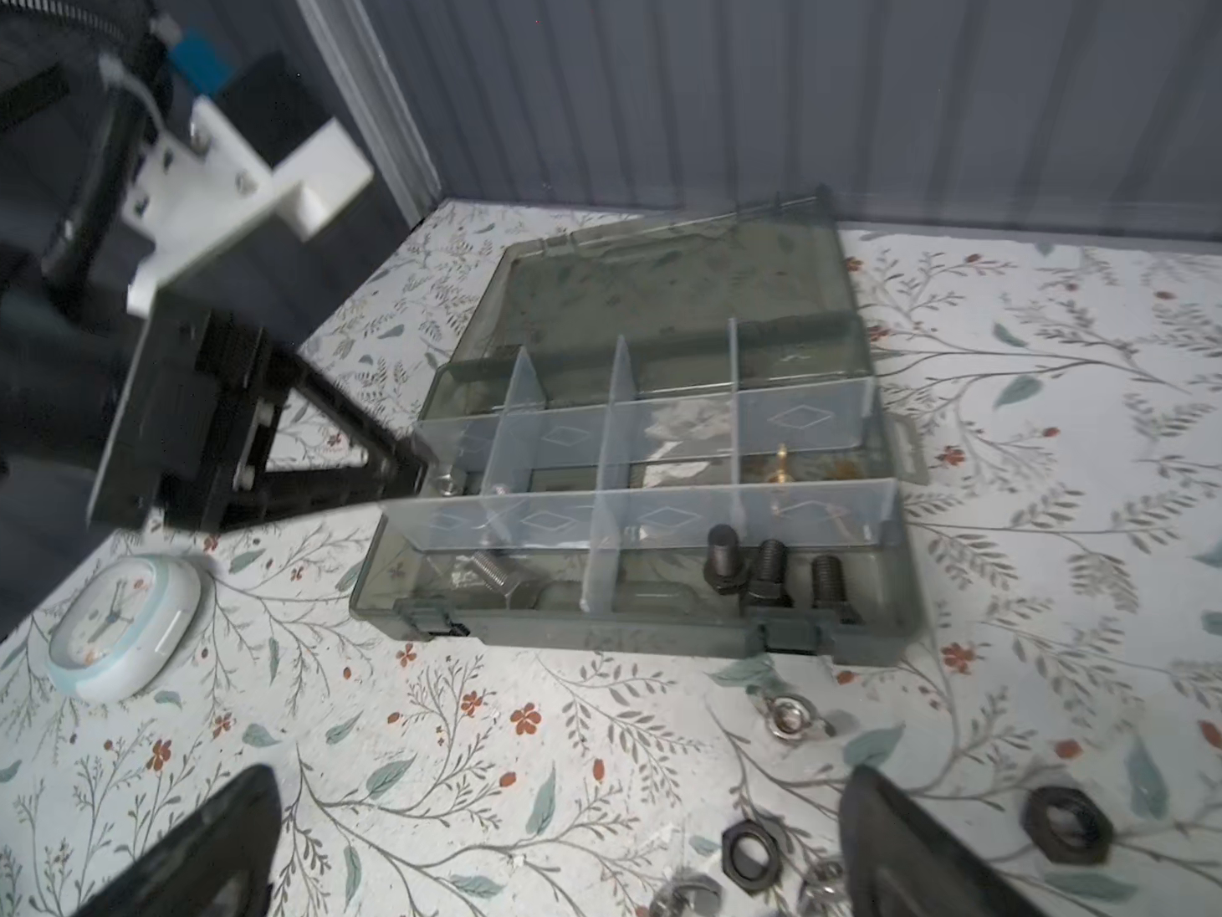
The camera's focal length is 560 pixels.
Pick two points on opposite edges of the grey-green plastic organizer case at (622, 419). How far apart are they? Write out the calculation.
Real size ≈ 32.6 cm
Opposite edges: (423, 409), (916, 436)
Size in the image = sqrt((916 - 423)^2 + (436 - 409)^2) = 494 px
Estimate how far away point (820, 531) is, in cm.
29.9
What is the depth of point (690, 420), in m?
0.332
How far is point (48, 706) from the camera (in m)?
0.424
